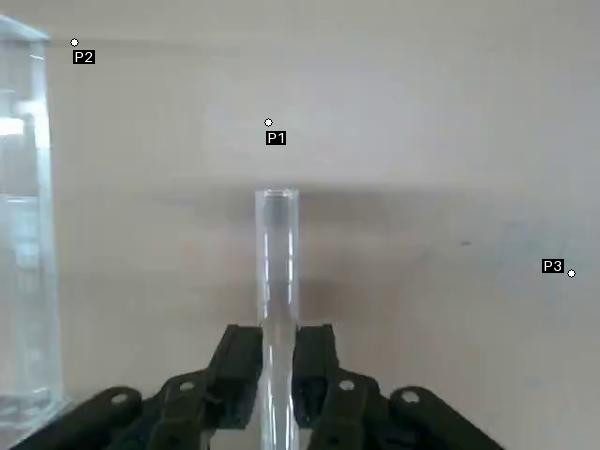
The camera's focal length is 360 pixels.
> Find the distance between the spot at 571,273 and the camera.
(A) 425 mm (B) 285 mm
(B) 285 mm
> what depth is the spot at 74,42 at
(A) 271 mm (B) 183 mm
(A) 271 mm
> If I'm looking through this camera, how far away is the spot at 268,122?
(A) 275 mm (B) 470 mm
(A) 275 mm
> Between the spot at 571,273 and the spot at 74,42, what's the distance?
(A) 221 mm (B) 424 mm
(B) 424 mm
